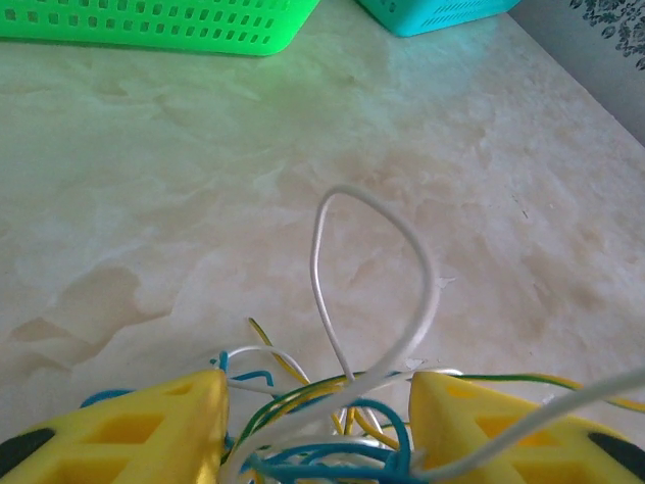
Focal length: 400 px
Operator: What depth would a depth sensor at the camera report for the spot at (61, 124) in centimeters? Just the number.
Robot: 16.3
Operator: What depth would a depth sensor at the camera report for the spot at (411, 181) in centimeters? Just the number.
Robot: 24.5
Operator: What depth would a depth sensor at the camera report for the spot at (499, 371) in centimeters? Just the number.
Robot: 19.5
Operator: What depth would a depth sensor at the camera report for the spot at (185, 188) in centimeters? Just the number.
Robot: 17.3
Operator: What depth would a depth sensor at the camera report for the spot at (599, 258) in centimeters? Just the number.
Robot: 29.4
